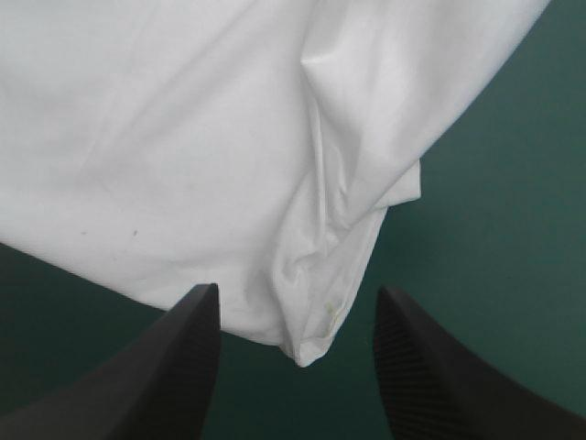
Estimate how far from the lens point (283, 187) is.
=> Approx. 22.4 centimetres.
Quick one: depth of point (574, 132)?
=> Approx. 20.6 centimetres.
Along the viewing direction, how far away is point (59, 165)?
=> Approx. 23.9 centimetres.
